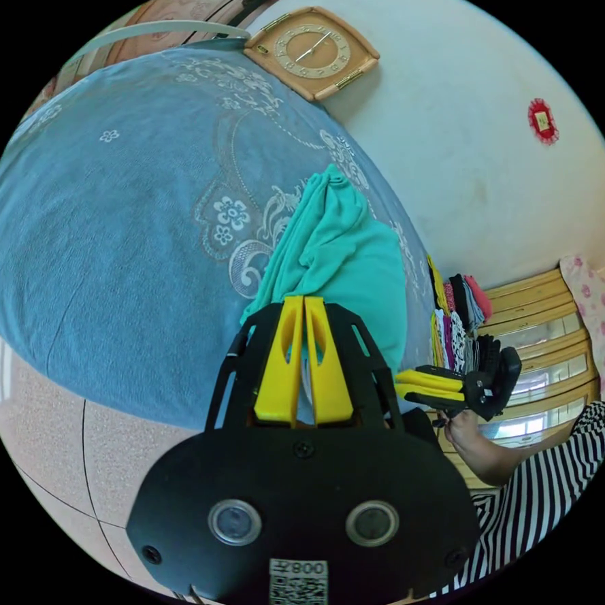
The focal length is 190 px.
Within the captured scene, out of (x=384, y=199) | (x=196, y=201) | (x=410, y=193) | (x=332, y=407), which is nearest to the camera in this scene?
(x=332, y=407)

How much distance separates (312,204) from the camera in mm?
270

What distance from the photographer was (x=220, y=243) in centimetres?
18.0

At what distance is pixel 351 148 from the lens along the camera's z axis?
62.4cm

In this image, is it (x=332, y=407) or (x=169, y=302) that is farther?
(x=169, y=302)

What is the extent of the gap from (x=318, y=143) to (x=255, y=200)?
38.7 centimetres

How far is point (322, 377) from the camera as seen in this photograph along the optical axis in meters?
0.074

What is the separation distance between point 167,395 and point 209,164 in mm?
255

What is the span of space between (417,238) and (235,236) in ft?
4.225

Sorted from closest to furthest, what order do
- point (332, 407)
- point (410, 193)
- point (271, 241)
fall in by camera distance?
point (332, 407) < point (271, 241) < point (410, 193)

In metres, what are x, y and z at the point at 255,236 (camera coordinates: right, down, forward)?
(-0.055, -0.078, 0.214)

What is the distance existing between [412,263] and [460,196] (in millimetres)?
663

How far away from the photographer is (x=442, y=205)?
0.932 metres

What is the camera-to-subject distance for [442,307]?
1.023 m

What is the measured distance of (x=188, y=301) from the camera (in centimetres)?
14.7

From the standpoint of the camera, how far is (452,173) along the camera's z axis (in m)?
0.728

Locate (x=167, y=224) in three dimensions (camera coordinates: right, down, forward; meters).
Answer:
(-0.126, -0.073, 0.143)

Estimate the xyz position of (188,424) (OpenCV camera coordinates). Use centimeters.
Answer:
(-9.6, 10.2, 12.3)

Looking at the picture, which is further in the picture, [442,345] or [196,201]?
[442,345]

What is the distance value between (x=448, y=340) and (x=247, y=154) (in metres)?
1.030

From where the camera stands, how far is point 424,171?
0.785 metres

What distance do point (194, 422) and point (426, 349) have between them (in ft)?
2.773

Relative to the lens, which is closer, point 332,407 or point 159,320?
point 332,407
